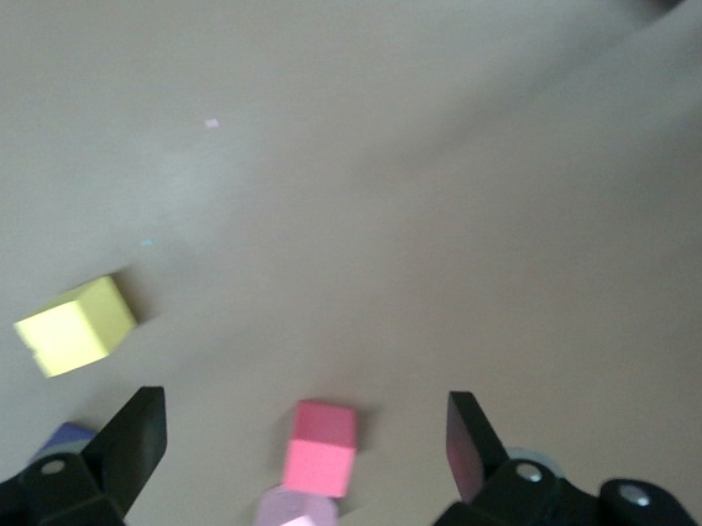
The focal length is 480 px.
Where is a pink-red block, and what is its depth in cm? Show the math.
Location: (319, 450)
Edges: (288, 442), (355, 455)
Span in pixels = sqrt((355 - 288)^2 + (455 - 442)^2) = 68 px
Actual span: about 6.4 cm
Distance = focal length * actual span / span in pixels = 480 * 6.4 / 68 = 45.2 cm
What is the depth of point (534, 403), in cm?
50.1
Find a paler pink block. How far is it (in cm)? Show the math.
Location: (298, 509)
Edges: (257, 506), (336, 506)
Span in pixels = 336 - 257 = 79 px
Actual span: about 8.8 cm
Distance = focal length * actual span / span in pixels = 480 * 8.8 / 79 = 53.5 cm
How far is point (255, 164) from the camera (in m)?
0.44
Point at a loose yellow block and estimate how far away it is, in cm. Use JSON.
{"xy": [78, 326], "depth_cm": 41.9}
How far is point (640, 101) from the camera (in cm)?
42.1
